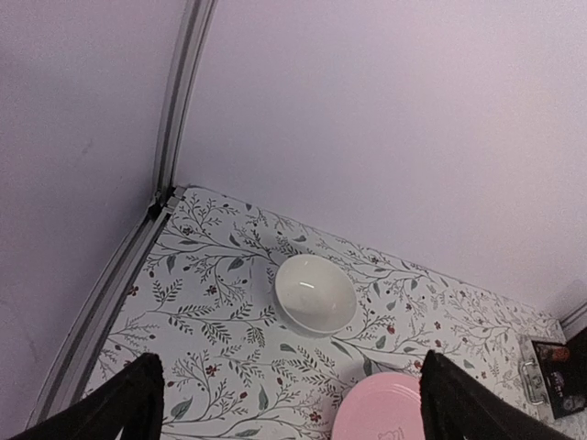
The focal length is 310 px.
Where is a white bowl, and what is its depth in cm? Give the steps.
Position in the image: (315, 292)
Edges: (276, 296), (355, 296)
Size in pixels = 355 - 276 = 79 px
Actual size: about 10.7 cm
Depth = focal length * actual size / size in pixels = 310 * 10.7 / 79 = 42.0 cm
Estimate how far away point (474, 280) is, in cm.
62.2
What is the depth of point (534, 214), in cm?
48.7
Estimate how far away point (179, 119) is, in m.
0.44
